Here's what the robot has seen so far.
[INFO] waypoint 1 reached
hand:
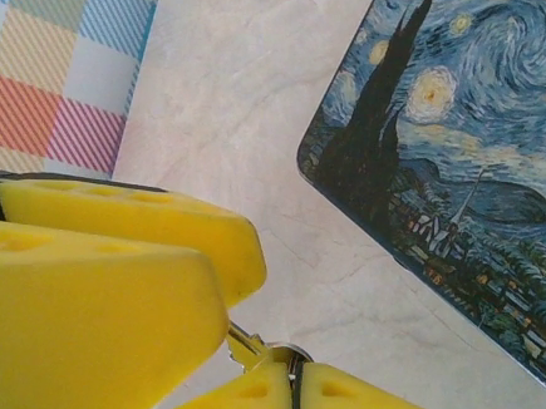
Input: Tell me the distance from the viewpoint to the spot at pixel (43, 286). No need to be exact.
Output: 6 cm
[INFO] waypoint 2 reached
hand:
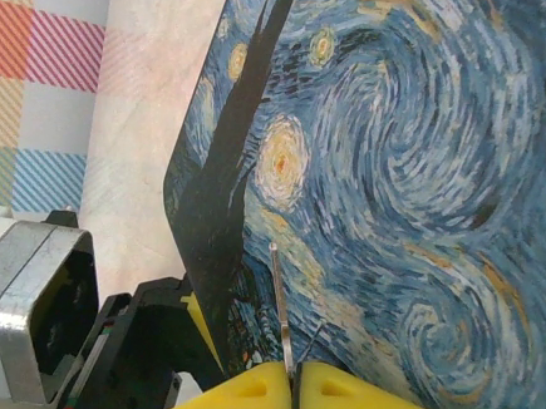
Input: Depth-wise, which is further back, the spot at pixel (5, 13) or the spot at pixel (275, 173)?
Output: The spot at pixel (5, 13)
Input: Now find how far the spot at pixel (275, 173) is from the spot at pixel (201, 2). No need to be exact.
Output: 28 cm
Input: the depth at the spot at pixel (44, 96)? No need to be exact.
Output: 64 cm
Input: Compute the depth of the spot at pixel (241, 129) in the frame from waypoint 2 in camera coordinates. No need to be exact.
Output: 14 cm
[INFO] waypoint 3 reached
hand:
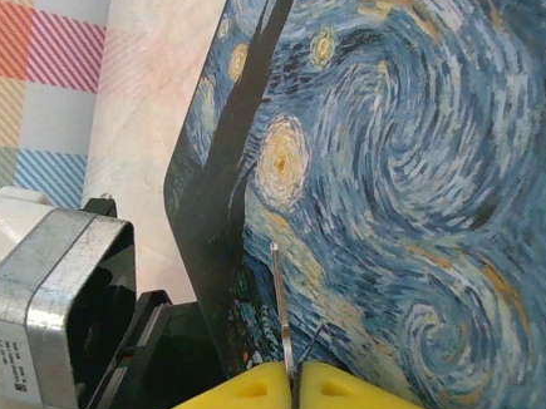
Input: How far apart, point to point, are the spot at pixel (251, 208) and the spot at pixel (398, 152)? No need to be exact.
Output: 5 cm
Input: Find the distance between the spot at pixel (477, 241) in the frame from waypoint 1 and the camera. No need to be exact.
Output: 17 cm
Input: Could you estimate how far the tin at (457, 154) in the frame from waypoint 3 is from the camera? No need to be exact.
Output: 8 cm
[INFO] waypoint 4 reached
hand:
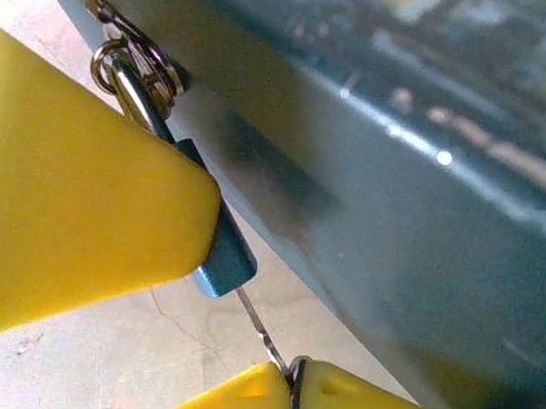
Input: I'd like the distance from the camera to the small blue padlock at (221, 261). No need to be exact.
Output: 8 cm
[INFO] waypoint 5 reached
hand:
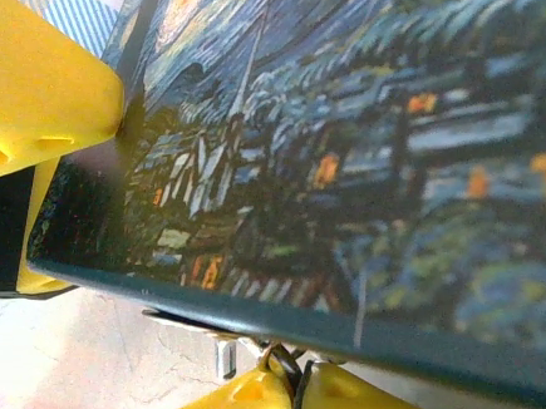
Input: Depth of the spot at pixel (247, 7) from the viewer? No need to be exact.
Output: 7 cm
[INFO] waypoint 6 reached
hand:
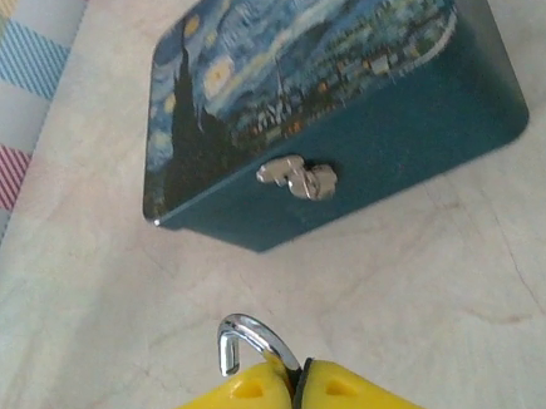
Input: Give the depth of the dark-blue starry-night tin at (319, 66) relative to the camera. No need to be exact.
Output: 19 cm
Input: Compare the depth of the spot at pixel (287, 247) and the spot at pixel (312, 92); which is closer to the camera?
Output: The spot at pixel (312, 92)
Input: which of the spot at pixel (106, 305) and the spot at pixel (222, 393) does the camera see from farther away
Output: The spot at pixel (106, 305)
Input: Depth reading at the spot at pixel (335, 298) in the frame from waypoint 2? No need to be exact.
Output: 10 cm
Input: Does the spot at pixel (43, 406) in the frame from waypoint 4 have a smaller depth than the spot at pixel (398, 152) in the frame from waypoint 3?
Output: No
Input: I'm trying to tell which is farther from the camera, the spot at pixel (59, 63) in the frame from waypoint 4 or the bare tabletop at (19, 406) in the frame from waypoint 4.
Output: The spot at pixel (59, 63) in the frame from waypoint 4
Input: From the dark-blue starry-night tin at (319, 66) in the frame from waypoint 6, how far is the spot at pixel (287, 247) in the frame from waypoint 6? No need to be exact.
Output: 12 cm
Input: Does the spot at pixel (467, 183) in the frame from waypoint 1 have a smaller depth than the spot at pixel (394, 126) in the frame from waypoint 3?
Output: No
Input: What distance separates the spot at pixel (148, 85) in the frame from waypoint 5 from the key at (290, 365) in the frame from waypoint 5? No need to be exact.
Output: 6 cm
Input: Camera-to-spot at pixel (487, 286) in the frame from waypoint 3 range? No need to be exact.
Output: 7 cm
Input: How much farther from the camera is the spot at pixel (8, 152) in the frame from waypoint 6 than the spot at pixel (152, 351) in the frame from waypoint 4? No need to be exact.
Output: 57 cm
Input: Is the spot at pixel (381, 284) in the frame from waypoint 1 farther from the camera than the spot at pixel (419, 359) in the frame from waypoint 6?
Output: Yes
